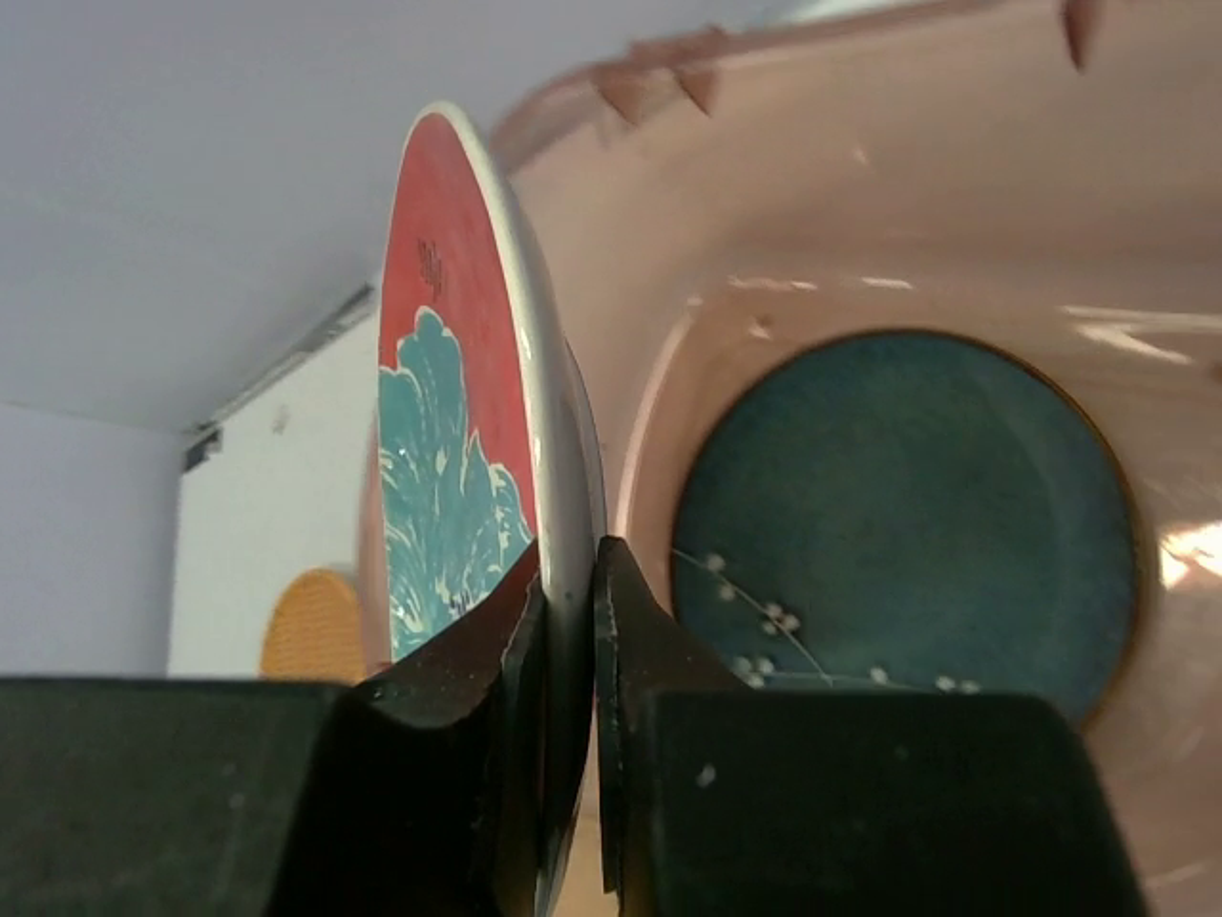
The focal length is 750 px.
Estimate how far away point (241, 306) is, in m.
0.764
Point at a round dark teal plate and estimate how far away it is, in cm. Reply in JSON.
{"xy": [905, 520], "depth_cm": 33.9}
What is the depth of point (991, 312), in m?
0.342
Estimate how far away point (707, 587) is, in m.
0.397
